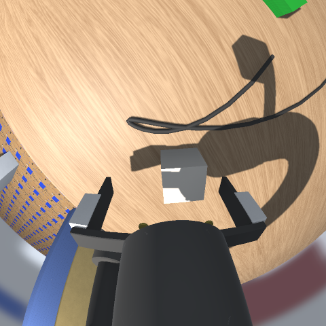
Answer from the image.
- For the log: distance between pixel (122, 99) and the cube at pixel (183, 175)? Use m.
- 0.092m
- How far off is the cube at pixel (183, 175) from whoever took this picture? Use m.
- 0.125m
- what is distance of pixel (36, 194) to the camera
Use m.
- 1.332m
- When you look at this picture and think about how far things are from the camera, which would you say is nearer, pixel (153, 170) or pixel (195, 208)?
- pixel (153, 170)
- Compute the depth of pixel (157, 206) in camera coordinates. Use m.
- 0.196m
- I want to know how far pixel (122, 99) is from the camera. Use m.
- 0.129m
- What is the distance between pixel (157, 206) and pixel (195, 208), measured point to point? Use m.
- 0.055m
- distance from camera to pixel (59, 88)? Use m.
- 0.116m
